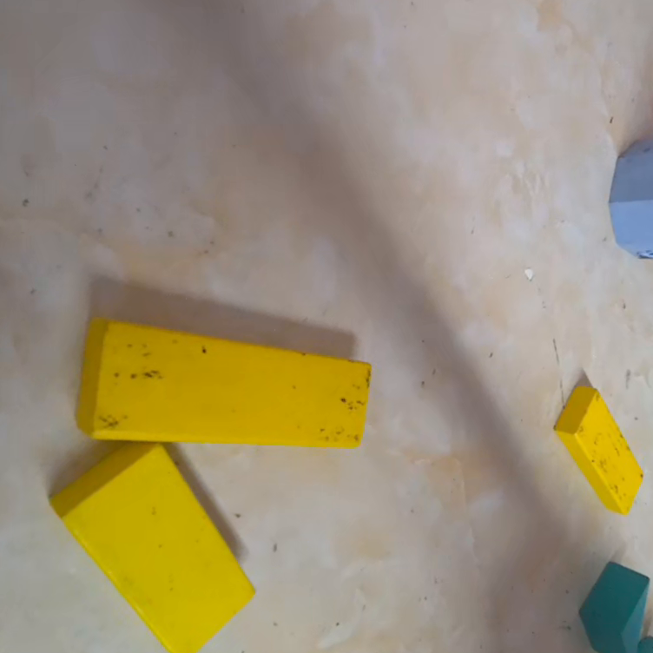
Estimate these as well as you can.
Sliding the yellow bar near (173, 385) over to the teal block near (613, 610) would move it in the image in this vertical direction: down.
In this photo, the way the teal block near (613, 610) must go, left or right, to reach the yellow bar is left.
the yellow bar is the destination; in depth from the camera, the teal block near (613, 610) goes closer
